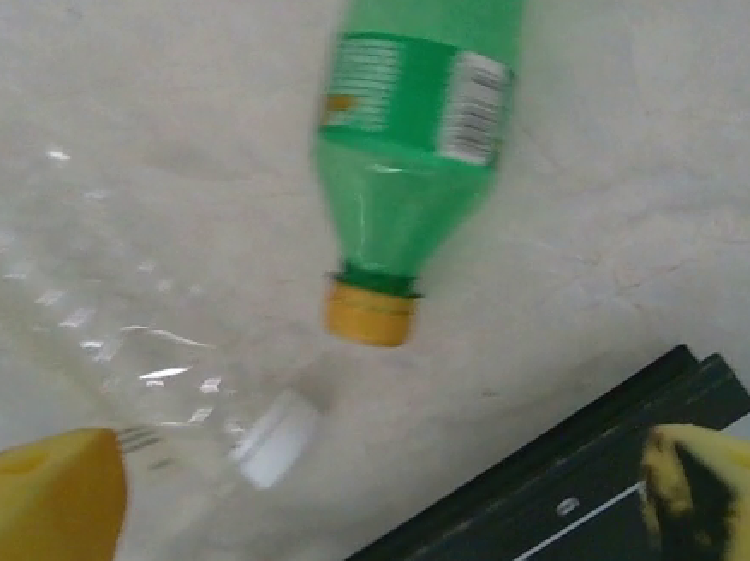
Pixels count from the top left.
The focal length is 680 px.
Question: How should the gripper move laterally to line up with the green bottle: to the right or to the left?
Answer: Right

Question: Hey, in this wrist-cam shot, is the green bottle down or up from the yellow cap at (372,310)?
Answer: Up

